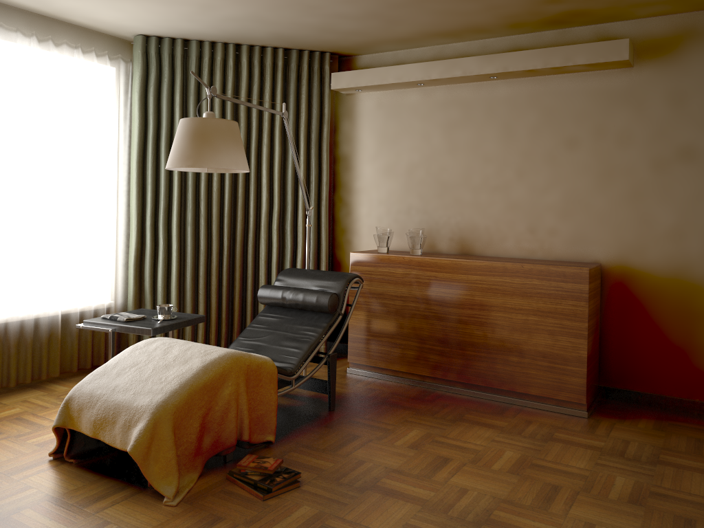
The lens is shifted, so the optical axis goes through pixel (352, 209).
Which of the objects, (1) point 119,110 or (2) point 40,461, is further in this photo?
(1) point 119,110

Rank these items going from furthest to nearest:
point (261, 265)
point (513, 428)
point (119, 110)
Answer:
point (261, 265) → point (119, 110) → point (513, 428)

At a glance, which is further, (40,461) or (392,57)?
(392,57)

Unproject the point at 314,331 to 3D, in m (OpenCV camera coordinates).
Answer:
(-0.22, 0.73, 3.64)

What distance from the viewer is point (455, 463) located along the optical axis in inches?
116

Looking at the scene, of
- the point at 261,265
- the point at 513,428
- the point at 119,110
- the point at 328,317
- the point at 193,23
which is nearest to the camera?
the point at 513,428

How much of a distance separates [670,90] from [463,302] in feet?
6.11

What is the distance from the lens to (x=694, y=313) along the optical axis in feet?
12.2

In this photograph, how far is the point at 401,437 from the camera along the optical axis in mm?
3250

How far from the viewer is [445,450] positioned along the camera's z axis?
309 cm

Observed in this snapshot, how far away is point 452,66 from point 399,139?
748 mm

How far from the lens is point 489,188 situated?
4.39m

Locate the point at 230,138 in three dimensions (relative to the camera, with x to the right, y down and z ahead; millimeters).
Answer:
(-643, -375, 3216)

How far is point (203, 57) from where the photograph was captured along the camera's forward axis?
15.2 feet

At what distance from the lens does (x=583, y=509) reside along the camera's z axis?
2.50 metres

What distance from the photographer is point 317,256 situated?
485 centimetres

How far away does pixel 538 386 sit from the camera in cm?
376

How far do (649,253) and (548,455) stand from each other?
1531 mm

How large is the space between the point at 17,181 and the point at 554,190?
352 centimetres

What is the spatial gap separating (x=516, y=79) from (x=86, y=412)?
3374mm

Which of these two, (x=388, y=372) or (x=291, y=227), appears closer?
(x=388, y=372)

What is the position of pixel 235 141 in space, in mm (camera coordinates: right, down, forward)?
(-622, -359, 3239)

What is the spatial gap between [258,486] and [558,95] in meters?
3.09
